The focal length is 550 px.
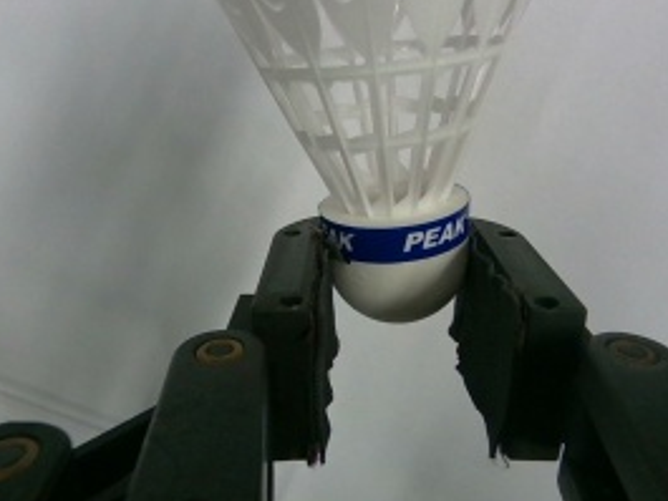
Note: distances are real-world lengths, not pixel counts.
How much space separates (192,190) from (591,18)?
6.65 inches

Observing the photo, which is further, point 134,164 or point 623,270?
point 623,270

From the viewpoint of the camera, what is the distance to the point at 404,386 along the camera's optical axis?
0.225 m

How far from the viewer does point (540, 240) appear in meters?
0.223

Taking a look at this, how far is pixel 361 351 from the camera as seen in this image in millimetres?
221

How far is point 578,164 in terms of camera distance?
0.220 meters

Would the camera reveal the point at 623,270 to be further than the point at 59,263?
Yes

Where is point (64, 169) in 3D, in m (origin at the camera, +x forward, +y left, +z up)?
(0.198, 0.097, 0.029)

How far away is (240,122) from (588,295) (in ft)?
0.522

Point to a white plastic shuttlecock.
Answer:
(389, 134)

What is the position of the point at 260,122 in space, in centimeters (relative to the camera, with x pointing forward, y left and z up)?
(20.4, 2.7, 4.8)

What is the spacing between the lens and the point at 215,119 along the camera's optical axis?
0.202 metres

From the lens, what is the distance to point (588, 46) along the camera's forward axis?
0.214 metres

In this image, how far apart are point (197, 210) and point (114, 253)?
35 mm

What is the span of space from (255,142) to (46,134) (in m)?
0.074

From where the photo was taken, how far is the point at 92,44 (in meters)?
0.194

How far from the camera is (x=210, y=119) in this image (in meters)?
0.202
